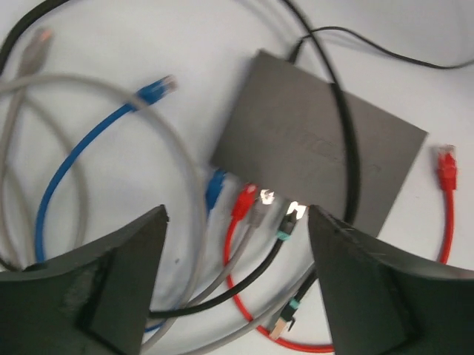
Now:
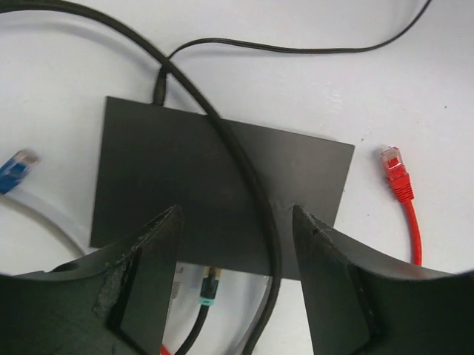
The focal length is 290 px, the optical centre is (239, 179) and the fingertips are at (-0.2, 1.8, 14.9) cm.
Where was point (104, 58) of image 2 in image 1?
[254, 22]
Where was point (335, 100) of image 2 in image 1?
[414, 100]
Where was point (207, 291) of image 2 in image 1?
[285, 228]
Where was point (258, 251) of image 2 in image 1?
[340, 199]
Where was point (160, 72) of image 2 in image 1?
[302, 39]
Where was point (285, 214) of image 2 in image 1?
[367, 172]
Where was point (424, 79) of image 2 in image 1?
out of view
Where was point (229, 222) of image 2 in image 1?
[325, 170]
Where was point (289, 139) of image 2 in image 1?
[384, 118]
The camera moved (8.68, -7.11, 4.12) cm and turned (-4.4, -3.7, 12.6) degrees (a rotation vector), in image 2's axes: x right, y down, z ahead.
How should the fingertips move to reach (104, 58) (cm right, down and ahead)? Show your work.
In image 1: (254, 22)
Lens distortion: small
Corrected for the turn = (254, 22) rotated by (4.4, 3.7, -12.6) degrees = (235, -10)
Shift in x = 235 - 104 = 131 px
Pixels from centre = 235 - 239 = -4 px
Depth = (focal length * move right - pixels from centre * move ahead) / shift = (290 * 8.68 - (-4) * 4.12) / 131 = (2517.2 - (-16.48)) / 131 = 2533.68 / 131 = 19.3 cm
Right of the camera ~ -9.2 cm
Down from the camera ~ -8.2 cm
From the fingertips = (right, down, depth) - fingertips = (-9.2, -8.2, 19.3) - (-0.2, 1.8, 14.9) = (-9.0, -10.0, 4.4) cm
Would the fingertips close on that exact spot? no
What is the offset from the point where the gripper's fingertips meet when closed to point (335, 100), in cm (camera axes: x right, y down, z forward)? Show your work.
In image 1: (414, 100)
Lens distortion: small
Corrected for the turn = (414, 100) rotated by (4.4, 3.7, -12.6) degrees = (420, 30)
Shift in x = 420 - 335 = 85 px
Pixels from centre = 420 - 239 = 181 px
Depth = (focal length * move right - pixels from centre * move ahead) / shift = (290 * 8.68 - 181 * 4.12) / 85 = (2517.2 - 745.72) / 85 = 1771.48 / 85 = 20.8 cm
Right of the camera = (x - centre x) * depth / focal length = (335 - 239) * 20.8 / 290 = 6.9 cm
Down from the camera = (y - centre y) * depth / focal length = (100 - 179) * 20.8 / 290 = -5.7 cm
From the fingertips = (right, down, depth) - fingertips = (6.9, -5.7, 20.8) - (-0.2, 1.8, 14.9) = (7.1, -7.5, 5.9) cm
Would the fingertips close on that exact spot? no
